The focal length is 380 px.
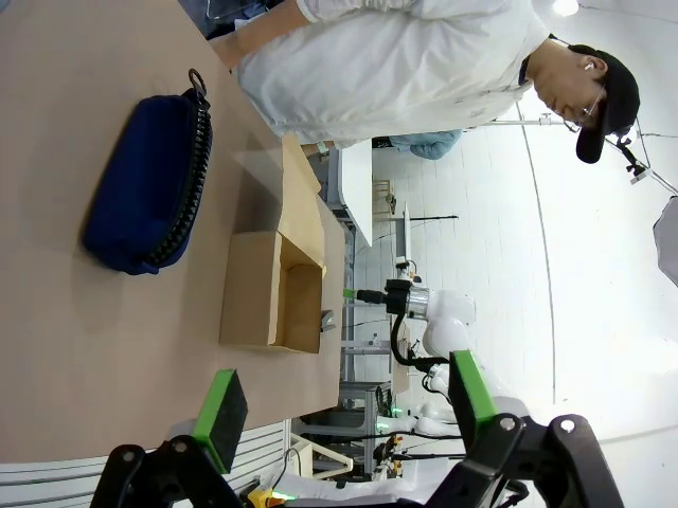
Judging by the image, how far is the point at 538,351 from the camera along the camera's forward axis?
3805 mm

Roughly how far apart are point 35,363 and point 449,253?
4386mm

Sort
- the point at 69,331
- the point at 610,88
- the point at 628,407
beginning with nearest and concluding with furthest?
the point at 69,331
the point at 610,88
the point at 628,407

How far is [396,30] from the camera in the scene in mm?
632

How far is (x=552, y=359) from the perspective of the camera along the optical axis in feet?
12.235

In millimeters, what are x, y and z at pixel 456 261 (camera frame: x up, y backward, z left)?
(-22, -4315, -1335)

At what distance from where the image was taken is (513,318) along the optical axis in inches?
156.93

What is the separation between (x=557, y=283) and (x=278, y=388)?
4.101 m

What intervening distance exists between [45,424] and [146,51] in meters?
0.441

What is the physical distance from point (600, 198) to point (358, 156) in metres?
3.874

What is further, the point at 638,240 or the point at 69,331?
the point at 638,240

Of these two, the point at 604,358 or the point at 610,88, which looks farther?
the point at 604,358

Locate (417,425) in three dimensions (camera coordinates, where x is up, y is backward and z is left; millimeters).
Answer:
(-1133, -2425, -528)

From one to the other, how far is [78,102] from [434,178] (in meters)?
4.661

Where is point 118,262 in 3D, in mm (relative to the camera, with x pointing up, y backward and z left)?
(-3, -343, 224)

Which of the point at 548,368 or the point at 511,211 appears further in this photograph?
the point at 511,211

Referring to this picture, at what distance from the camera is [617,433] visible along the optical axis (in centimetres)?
320.9

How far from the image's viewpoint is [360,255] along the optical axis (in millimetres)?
4511

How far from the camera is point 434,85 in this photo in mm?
693

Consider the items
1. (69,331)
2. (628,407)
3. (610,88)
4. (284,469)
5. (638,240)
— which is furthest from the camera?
(638,240)

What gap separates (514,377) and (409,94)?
392.8 cm

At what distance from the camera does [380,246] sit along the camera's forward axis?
4.433 m

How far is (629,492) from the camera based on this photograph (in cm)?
289.8
